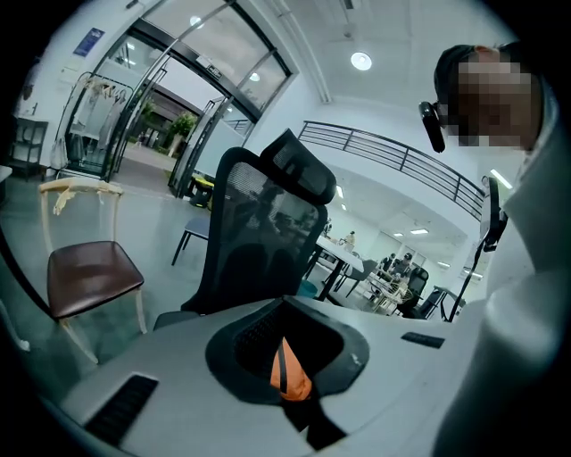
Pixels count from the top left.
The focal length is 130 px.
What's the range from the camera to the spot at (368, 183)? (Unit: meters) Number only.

2.981

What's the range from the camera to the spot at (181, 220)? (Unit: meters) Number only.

1.800

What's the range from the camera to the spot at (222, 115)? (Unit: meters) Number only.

2.228

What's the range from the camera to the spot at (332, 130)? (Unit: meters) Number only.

3.217

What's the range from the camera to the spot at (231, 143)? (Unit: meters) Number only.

2.752

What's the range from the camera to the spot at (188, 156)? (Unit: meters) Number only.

2.306

